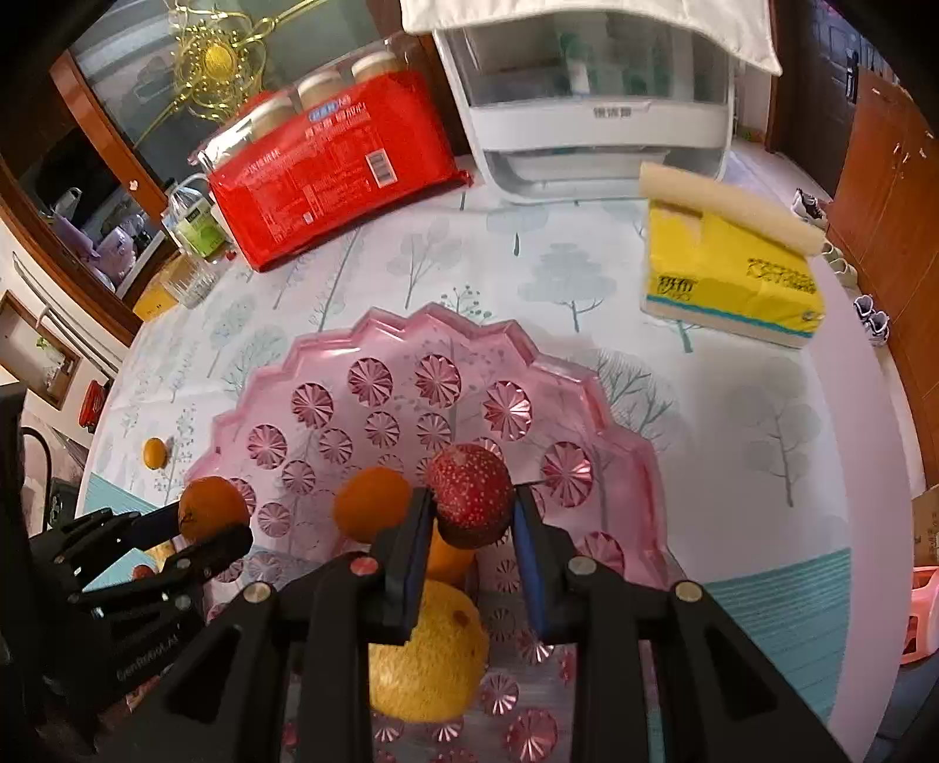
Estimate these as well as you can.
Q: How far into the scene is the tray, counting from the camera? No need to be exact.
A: 201mm
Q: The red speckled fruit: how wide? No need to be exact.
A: 25mm
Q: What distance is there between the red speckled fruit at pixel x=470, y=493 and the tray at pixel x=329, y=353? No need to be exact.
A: 140mm
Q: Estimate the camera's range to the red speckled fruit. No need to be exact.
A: 105mm
